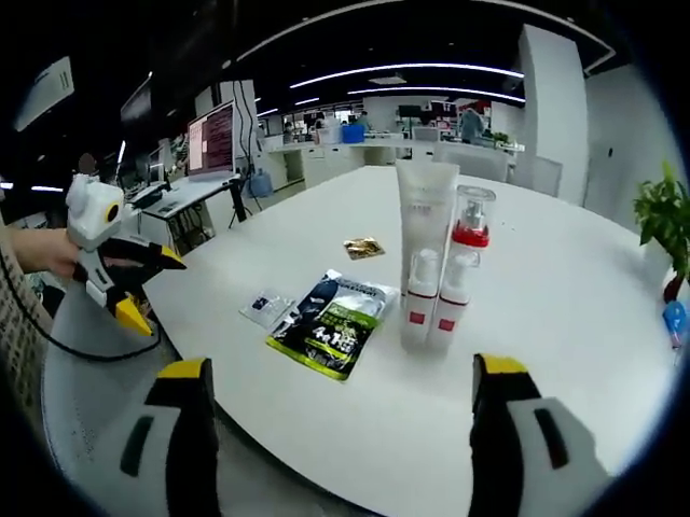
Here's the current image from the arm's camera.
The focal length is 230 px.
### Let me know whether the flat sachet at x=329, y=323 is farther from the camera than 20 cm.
yes

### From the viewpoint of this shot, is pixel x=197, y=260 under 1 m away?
yes

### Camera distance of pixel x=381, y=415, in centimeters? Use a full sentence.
In this image, the depth of pixel x=381, y=415 is roughly 17.1 cm.

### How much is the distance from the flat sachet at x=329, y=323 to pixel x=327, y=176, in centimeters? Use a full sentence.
Between the flat sachet at x=329, y=323 and pixel x=327, y=176, the distance is 279.8 cm.

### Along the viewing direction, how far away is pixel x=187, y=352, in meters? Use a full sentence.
Looking through the camera, pixel x=187, y=352 is about 0.238 m away.

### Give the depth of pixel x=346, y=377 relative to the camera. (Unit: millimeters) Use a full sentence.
Looking through the camera, pixel x=346, y=377 is about 210 mm away.

